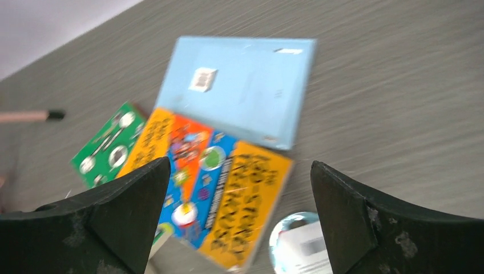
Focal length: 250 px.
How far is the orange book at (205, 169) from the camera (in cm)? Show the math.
True size ≈ 13.1 cm
Opposite edges: (176, 237), (222, 132)
Size in the image = √((222 - 176)² + (237 - 132)²) = 115 px
Depth = focal length · true size / size in the image = 250 · 13.1 / 115 = 28.5 cm
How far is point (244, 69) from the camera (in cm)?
33.9
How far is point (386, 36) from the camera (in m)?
0.296
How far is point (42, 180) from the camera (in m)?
0.438
